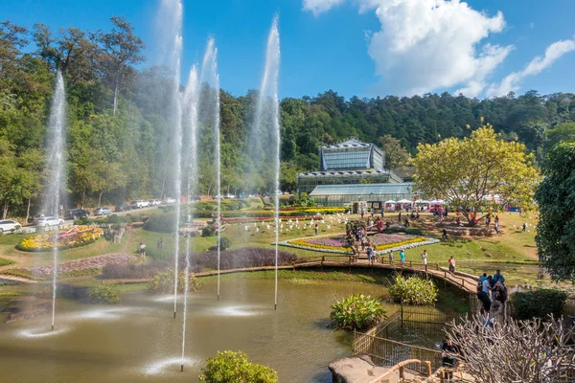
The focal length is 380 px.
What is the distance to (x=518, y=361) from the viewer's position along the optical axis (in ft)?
19.0

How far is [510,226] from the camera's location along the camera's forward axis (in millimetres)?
41719

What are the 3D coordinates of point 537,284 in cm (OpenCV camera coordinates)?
(1400, 524, 2155)

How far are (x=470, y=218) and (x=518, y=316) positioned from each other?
28750 millimetres

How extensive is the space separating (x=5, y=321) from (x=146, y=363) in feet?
30.1

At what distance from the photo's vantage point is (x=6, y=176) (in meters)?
40.7

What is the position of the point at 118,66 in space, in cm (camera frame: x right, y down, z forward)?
(-3443, -2546, 7819)

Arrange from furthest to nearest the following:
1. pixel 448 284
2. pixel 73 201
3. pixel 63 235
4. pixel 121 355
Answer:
1. pixel 73 201
2. pixel 63 235
3. pixel 448 284
4. pixel 121 355

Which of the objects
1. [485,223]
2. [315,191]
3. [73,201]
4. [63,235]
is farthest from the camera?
[315,191]

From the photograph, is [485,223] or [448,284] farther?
[485,223]

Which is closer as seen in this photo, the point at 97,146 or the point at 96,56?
the point at 97,146

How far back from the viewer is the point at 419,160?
1708 inches

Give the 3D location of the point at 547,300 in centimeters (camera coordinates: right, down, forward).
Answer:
(1043, 436, 1540)

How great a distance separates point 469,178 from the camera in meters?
41.2

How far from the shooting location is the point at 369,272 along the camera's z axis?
26.3 meters

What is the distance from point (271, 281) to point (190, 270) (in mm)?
5910

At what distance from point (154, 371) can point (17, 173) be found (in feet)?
133

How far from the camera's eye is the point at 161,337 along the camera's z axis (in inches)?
599

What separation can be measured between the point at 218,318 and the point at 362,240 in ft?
59.7

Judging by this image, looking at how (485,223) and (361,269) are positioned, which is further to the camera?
(485,223)

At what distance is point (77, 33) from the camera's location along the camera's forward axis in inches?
2943

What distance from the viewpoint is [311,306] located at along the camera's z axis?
65.0ft

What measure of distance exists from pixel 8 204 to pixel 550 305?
5394cm
